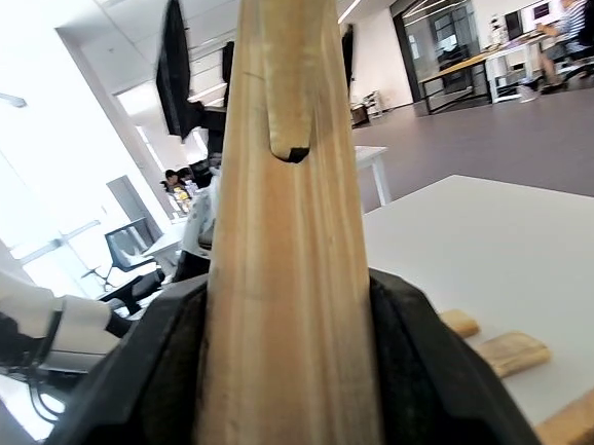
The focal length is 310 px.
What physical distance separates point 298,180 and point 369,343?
4.6cm

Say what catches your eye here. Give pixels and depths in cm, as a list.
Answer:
- sloping leg (282, 228): 8.1 cm

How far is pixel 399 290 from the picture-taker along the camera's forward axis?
7.3cm

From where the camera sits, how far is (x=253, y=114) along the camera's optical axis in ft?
0.30

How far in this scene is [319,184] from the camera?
0.09 m

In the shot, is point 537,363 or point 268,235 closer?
point 268,235

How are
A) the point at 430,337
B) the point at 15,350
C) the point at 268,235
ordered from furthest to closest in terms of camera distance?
the point at 15,350 > the point at 268,235 > the point at 430,337

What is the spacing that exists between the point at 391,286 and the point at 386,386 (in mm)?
22

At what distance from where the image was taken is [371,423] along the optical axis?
64 millimetres

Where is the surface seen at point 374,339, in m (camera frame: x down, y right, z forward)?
(0.028, 0.018, 0.072)

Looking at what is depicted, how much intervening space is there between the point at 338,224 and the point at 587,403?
0.30 m

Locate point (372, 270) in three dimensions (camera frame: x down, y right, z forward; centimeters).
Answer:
(1.4, 2.1, 8.7)

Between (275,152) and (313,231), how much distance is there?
0.086ft

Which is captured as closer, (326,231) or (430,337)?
(430,337)

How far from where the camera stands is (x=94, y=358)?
323 millimetres

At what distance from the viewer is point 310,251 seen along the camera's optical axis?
0.08m

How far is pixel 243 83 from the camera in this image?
96mm

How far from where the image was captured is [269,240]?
80 millimetres
